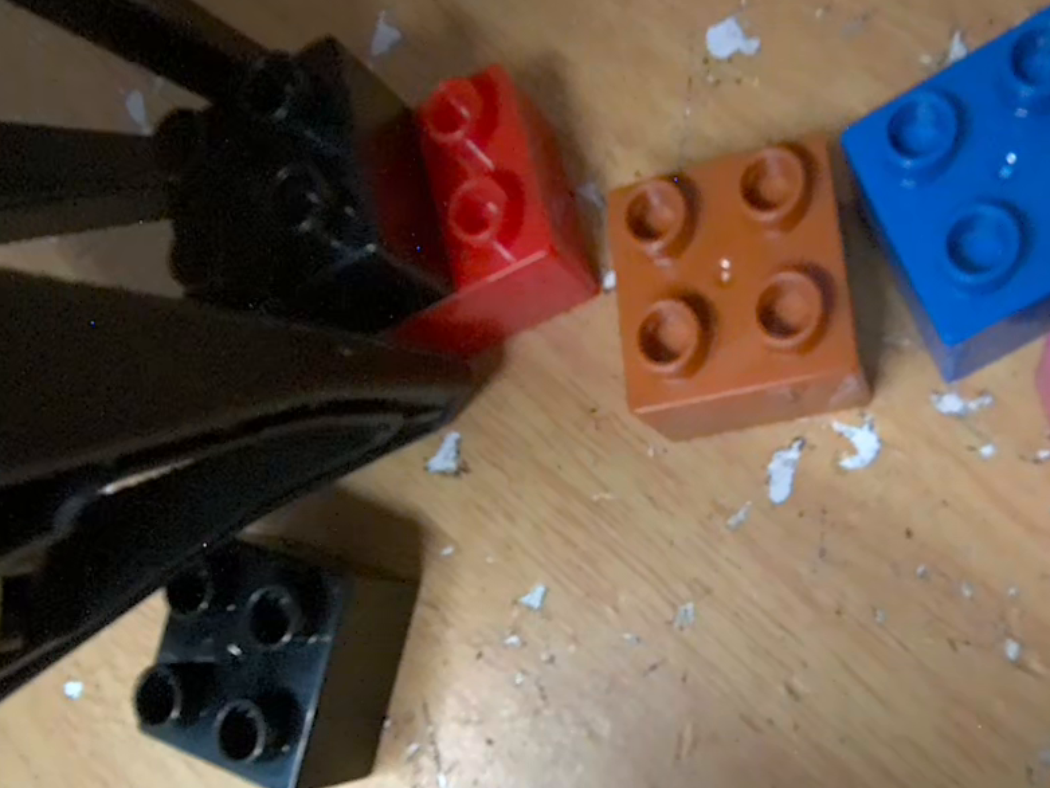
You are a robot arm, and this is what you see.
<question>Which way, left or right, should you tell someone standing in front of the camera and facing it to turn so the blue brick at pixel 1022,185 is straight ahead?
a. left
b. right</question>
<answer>a</answer>
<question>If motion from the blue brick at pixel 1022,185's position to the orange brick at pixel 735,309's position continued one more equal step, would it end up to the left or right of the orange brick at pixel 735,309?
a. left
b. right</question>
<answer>a</answer>
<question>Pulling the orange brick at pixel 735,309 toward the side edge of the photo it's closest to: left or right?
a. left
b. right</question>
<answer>b</answer>
